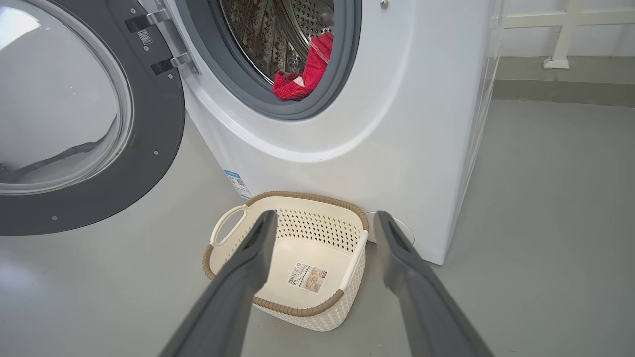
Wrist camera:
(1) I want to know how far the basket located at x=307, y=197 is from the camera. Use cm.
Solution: 50.7 cm or so.
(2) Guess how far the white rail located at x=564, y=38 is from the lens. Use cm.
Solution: I'd say 71.0 cm.
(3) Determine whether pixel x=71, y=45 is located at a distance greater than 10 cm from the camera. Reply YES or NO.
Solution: YES
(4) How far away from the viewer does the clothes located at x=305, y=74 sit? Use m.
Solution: The camera is 0.437 m from the clothes located at x=305, y=74.
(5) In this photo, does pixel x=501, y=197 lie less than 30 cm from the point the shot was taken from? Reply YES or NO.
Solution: NO
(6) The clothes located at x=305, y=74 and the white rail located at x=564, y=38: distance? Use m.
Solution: Roughly 0.869 m in a straight line.
